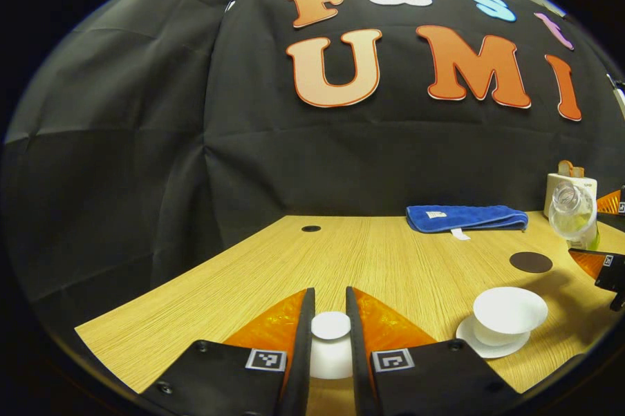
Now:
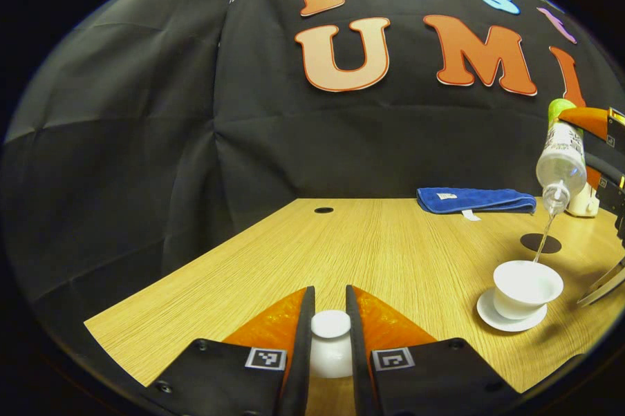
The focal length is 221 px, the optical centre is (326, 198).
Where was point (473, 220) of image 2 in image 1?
[462, 240]
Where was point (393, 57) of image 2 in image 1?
[384, 70]
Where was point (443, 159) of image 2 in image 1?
[433, 176]
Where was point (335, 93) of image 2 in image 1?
[325, 109]
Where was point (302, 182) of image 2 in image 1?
[290, 199]
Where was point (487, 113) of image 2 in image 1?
[479, 128]
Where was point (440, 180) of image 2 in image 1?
[429, 197]
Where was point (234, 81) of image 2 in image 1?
[225, 95]
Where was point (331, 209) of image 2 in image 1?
[318, 227]
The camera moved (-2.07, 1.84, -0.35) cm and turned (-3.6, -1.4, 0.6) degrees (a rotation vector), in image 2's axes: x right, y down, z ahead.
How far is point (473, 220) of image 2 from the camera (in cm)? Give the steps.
In image 1: (462, 240)
Lens distortion: too large to triangulate
Depth ≈ 45.8 cm
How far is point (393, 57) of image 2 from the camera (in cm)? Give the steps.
In image 1: (384, 70)
Lens distortion: too large to triangulate
Depth ≈ 51.8 cm
